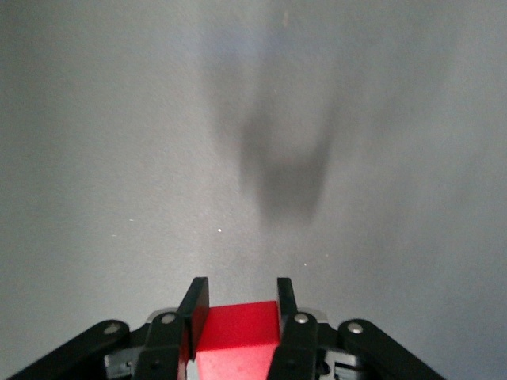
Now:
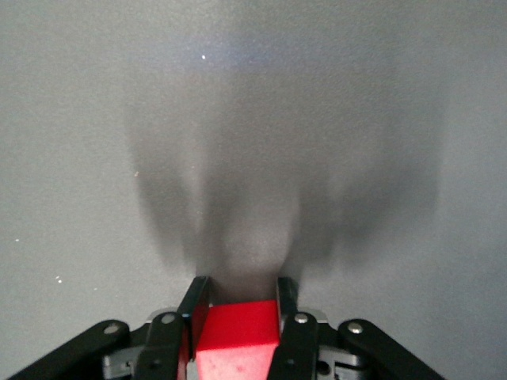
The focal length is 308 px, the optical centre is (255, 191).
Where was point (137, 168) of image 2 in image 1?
hidden
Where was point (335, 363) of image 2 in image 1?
on the gripper
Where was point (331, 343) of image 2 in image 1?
on the gripper
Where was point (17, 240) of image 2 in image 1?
hidden
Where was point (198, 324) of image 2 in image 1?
on the gripper
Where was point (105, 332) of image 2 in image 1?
on the gripper
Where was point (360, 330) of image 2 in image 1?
on the gripper
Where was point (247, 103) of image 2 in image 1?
hidden
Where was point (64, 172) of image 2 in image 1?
hidden
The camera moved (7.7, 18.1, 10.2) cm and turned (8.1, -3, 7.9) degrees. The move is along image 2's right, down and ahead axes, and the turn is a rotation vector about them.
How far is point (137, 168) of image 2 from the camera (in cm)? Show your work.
In image 1: hidden, so can't triangulate
Estimated depth: about 14.3 cm
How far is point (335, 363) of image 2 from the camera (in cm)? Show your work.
In image 1: it moves with the camera, so can't triangulate
Estimated depth: about 10.4 cm
